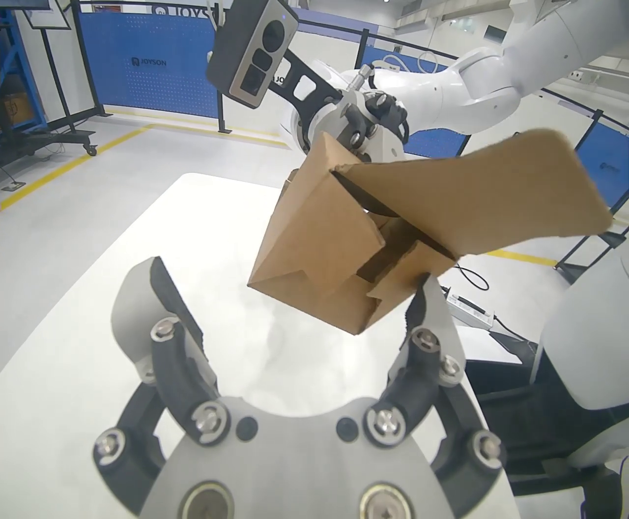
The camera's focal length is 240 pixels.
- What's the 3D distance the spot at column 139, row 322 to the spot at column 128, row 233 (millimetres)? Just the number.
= 449
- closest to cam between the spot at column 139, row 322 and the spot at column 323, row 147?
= spot at column 139, row 322
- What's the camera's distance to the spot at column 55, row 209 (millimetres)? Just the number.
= 1360
